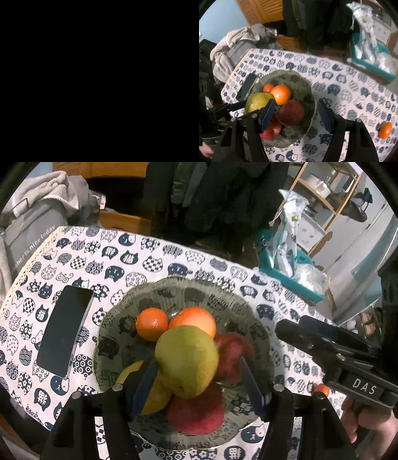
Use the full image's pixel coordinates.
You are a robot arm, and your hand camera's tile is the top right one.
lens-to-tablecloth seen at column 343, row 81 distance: 21.3 centimeters
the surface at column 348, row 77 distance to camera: 21.7 centimeters
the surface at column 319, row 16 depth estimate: 29.7 centimeters
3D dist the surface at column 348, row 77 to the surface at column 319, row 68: 10.9 centimeters
